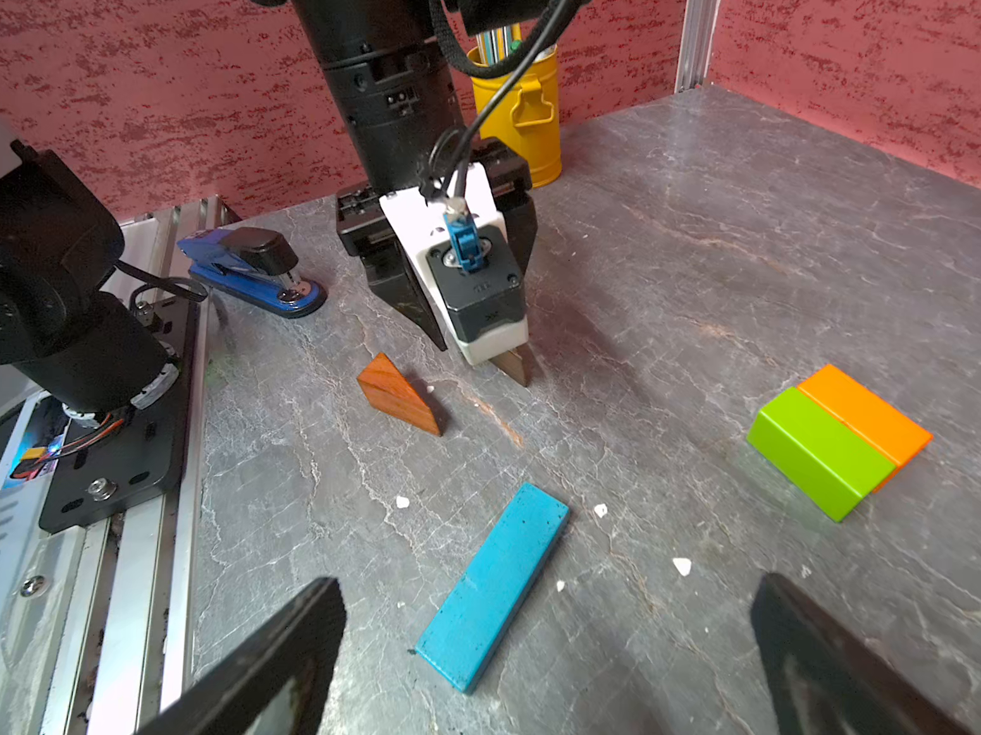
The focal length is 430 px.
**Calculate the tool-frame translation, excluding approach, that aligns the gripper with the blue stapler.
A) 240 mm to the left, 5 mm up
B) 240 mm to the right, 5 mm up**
A

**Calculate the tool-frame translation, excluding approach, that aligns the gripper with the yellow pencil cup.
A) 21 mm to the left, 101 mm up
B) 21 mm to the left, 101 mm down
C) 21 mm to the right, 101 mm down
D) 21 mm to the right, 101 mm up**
A

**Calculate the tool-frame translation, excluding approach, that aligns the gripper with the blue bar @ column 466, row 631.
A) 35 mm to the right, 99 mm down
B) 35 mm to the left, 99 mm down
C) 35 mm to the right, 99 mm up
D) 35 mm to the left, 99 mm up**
B

